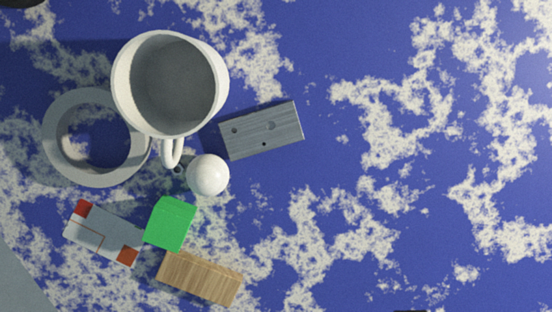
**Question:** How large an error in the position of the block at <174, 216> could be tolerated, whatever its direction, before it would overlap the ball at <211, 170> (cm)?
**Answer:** 2.5 cm

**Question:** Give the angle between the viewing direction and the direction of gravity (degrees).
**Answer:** 14°

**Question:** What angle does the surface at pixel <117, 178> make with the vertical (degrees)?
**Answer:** 90°

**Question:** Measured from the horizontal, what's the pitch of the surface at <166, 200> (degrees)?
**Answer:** 90°

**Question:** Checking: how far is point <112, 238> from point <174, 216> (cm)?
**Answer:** 10.3 cm

